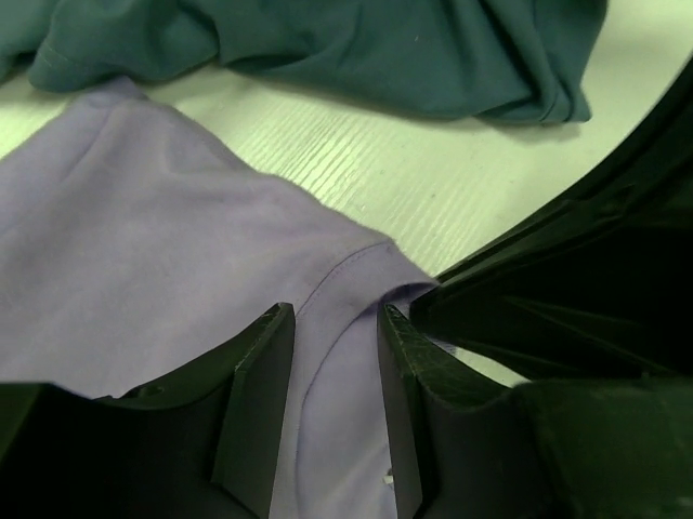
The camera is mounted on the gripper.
1. Were the lavender t-shirt at [147, 245] exchanged with an item placed at the very middle of the picture, in which direction, right or left, would the item be carried?
left
2. Splitting the image down the middle and listing items per half, on which half's list, left or right, does the lavender t-shirt at [147, 245] not appear?
right
